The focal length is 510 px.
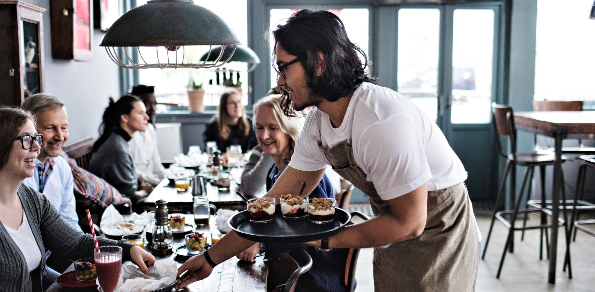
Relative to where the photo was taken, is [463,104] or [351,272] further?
[463,104]

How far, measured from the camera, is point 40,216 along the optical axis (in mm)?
1907

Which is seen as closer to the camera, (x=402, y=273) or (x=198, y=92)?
(x=402, y=273)

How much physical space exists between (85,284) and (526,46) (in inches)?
189

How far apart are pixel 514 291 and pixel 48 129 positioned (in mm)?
3061

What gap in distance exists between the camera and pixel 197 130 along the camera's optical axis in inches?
234

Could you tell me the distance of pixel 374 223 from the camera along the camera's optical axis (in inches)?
53.4

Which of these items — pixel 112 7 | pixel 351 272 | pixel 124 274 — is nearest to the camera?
pixel 124 274

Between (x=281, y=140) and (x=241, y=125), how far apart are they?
235cm

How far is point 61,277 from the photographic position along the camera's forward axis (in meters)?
1.69

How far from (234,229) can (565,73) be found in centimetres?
557

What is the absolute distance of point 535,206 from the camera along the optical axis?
4297 mm

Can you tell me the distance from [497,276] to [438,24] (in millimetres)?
3057

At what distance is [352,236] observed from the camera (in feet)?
4.53

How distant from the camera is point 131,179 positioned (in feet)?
12.2

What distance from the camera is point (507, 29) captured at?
5.22m

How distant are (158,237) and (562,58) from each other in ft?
17.5

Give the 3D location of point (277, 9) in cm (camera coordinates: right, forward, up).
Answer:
(-22, 582, 155)

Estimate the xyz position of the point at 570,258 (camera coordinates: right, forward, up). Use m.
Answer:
(2.15, 4.03, -0.88)

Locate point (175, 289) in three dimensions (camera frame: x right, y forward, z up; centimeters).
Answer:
(-39, 163, -46)

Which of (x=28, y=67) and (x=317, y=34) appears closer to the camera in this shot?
(x=317, y=34)

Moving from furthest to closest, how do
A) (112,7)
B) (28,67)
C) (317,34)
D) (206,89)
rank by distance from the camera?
(206,89) → (112,7) → (28,67) → (317,34)

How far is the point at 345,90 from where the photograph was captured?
1.46 m
